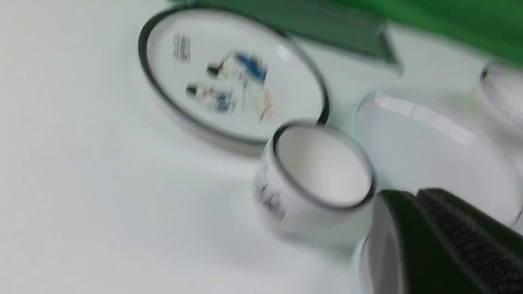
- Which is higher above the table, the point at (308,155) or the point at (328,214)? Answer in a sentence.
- The one that's higher is the point at (328,214).
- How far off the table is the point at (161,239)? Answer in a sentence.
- The point at (161,239) is 0 millimetres above the table.
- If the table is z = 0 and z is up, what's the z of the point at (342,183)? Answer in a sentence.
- Relative to the table, the height of the point at (342,183) is 50 millimetres.
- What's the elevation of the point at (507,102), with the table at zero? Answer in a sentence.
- Relative to the table, the height of the point at (507,102) is 54 millimetres.
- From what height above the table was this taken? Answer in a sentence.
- The lens's height over the table is 315 millimetres.
